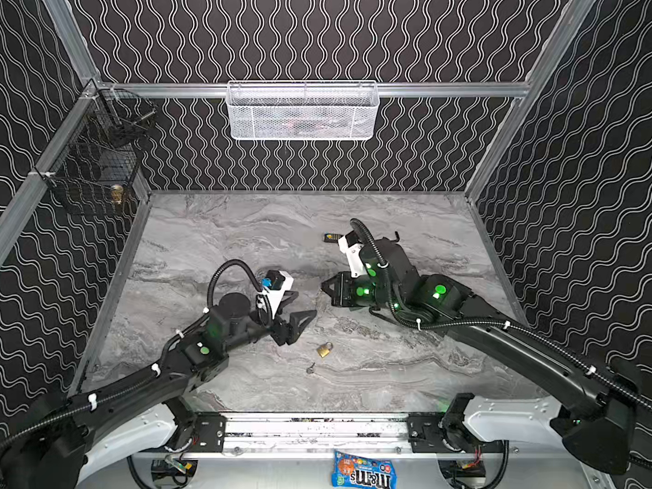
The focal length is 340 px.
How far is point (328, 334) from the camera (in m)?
0.90
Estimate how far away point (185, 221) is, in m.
1.14
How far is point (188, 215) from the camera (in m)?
1.16
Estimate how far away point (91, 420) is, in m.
0.44
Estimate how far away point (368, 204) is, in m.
1.21
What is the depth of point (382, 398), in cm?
81.0
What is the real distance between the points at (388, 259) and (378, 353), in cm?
45.2
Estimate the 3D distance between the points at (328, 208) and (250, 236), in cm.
28.7
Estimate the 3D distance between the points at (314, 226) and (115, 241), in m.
0.64
